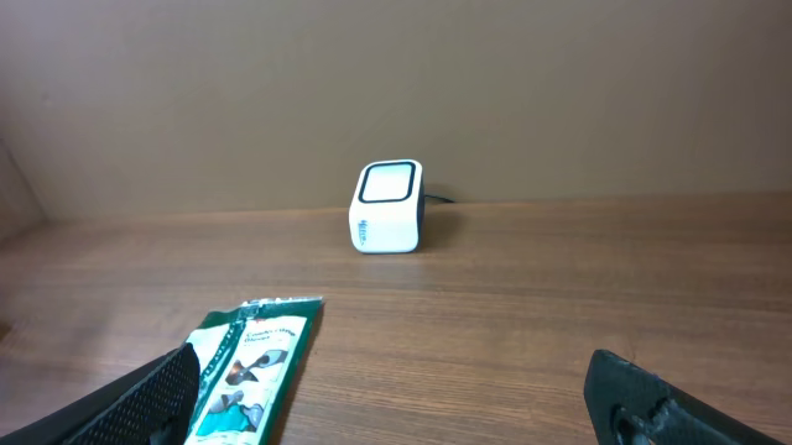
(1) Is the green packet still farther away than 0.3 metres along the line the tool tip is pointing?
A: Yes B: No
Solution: B
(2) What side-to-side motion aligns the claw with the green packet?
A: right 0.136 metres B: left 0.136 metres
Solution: B
